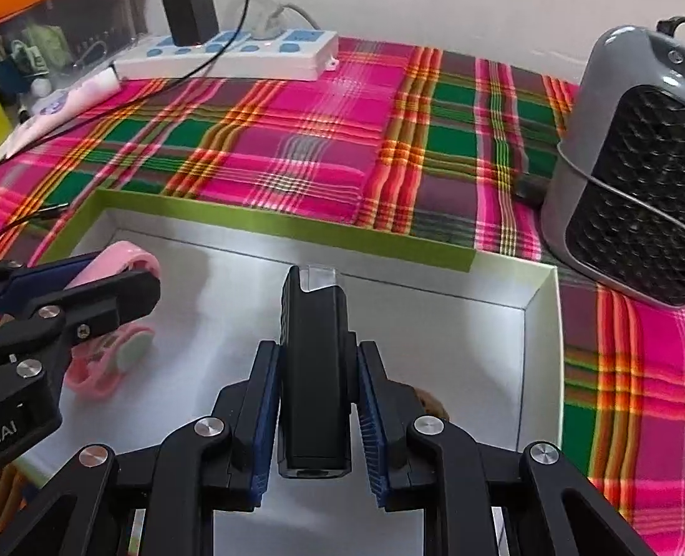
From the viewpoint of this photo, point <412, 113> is 277 mm away.
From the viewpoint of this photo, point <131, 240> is 202 mm away.
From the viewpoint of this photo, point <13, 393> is 58 mm away.
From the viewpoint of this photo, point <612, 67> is 108 mm away.
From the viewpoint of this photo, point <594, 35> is 312 mm away.
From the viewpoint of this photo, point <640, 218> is 135 mm away.
